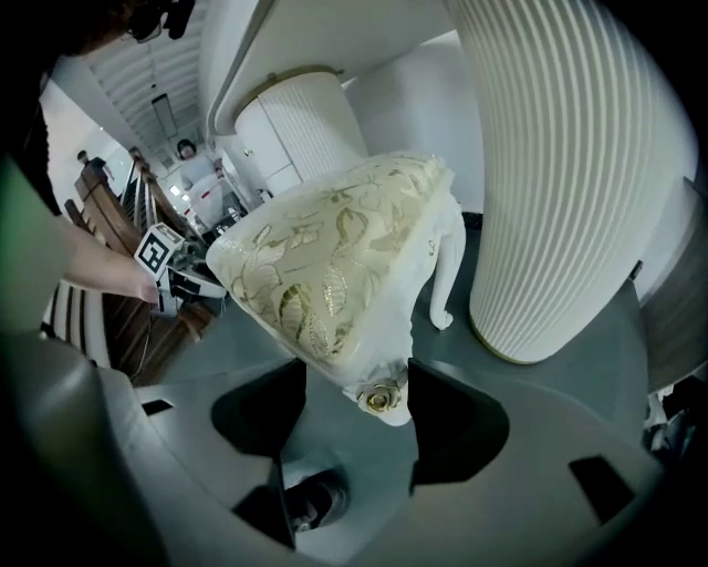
From where the picture was taken, the spot at pixel (279, 371) is about 6.7 centimetres away.
